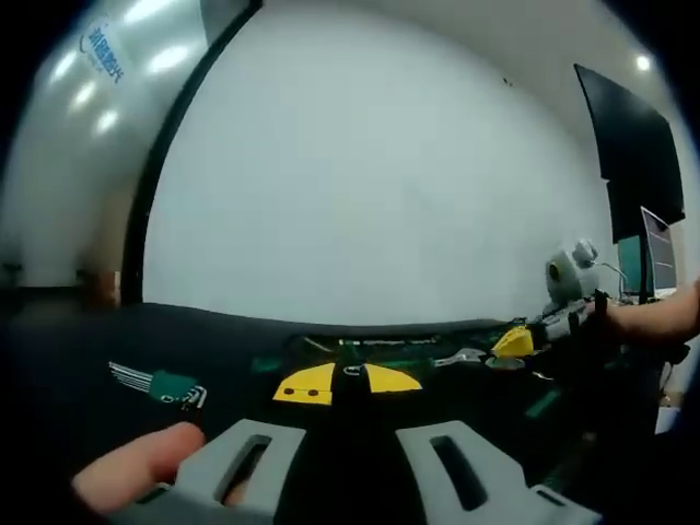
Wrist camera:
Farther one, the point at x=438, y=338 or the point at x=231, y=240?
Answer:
The point at x=231, y=240
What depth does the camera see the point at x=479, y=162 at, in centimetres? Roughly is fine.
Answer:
80cm
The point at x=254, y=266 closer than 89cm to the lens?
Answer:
Yes
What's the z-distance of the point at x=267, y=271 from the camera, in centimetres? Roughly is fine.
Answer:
58cm
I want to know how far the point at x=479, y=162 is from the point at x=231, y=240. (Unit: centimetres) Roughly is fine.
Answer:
95cm
